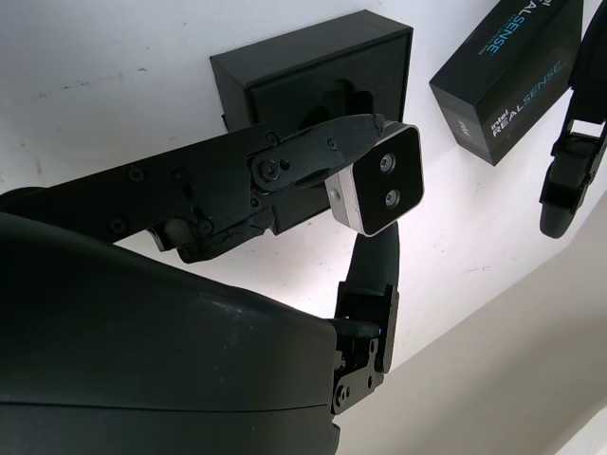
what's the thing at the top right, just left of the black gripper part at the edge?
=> It's a black Intel RealSense box with white and blue lettering.
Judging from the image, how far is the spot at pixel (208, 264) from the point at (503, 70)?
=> 0.221 meters
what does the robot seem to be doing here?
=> Handling a small camera module, maybe packing or unpacking it
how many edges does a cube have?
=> A cube has 12 edges.
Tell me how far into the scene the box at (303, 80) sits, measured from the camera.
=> 0.151 meters
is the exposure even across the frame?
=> No, the pale surface is bright and partly washed out while the dark parts lose detail in shadow.
